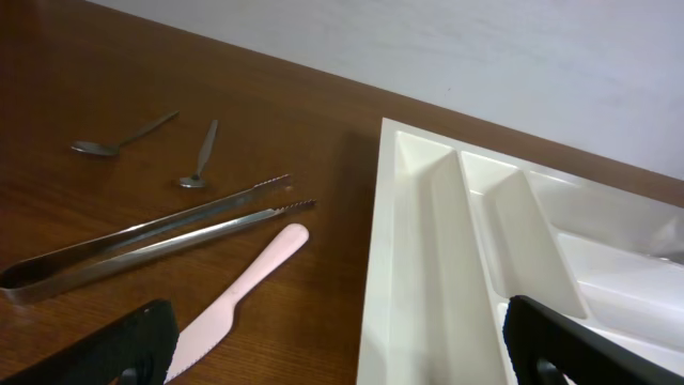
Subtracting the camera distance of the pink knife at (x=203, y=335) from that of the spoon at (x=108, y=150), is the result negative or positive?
Positive
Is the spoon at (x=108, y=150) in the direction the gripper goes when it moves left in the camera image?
Yes
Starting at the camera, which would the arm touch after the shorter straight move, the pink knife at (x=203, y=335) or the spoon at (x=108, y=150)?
The pink knife
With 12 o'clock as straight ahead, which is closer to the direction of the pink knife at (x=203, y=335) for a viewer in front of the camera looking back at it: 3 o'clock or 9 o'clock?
3 o'clock
